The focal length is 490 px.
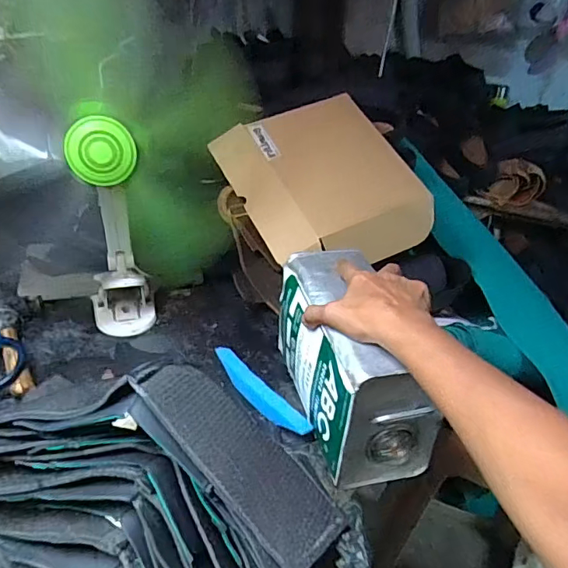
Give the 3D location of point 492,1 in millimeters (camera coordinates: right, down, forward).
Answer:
(649, -879, 1515)

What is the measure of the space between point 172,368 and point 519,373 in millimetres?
640

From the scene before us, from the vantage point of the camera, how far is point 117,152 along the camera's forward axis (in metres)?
0.540

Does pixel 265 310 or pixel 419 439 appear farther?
pixel 265 310

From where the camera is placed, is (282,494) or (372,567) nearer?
(282,494)

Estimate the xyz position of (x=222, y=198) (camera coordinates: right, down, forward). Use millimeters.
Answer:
(-96, -135, 762)

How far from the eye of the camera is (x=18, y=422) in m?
0.385

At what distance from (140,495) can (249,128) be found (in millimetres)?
620

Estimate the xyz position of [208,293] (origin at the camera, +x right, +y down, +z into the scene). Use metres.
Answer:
(-0.124, 0.016, 0.805)

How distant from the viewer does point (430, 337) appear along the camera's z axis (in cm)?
39.5

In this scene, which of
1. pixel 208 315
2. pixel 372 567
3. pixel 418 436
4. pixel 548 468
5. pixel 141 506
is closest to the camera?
pixel 548 468

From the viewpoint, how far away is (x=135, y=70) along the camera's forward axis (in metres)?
1.024

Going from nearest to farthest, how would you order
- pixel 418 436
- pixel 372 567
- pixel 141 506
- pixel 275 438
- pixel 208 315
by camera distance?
pixel 141 506, pixel 418 436, pixel 275 438, pixel 208 315, pixel 372 567

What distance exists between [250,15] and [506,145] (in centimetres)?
86.6

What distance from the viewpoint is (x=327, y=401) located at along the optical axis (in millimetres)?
494

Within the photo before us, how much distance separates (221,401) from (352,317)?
146mm

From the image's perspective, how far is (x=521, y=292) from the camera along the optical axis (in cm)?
119.6

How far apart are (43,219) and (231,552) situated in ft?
2.162

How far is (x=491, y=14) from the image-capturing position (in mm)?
1543

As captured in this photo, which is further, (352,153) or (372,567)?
(372,567)

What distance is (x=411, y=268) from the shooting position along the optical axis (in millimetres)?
832

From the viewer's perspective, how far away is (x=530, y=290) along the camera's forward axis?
121.7cm

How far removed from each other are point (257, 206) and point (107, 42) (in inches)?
19.32
